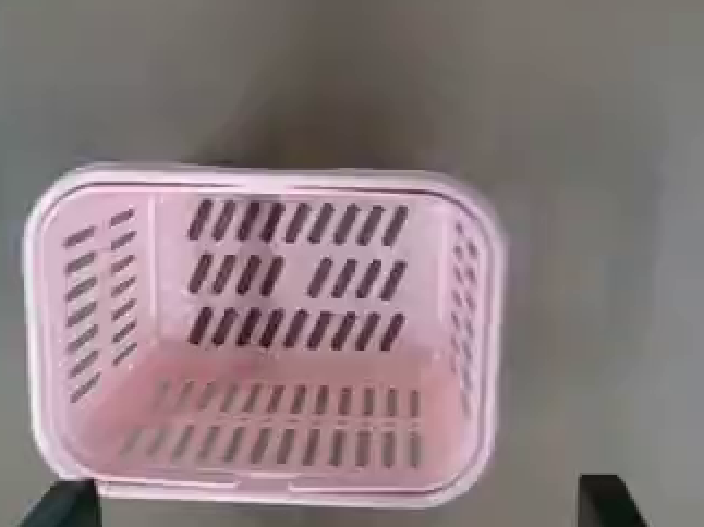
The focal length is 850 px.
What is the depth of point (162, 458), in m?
0.520
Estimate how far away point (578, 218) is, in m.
0.619
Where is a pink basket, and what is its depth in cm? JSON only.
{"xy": [251, 336], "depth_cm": 64.1}
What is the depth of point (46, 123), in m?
0.624
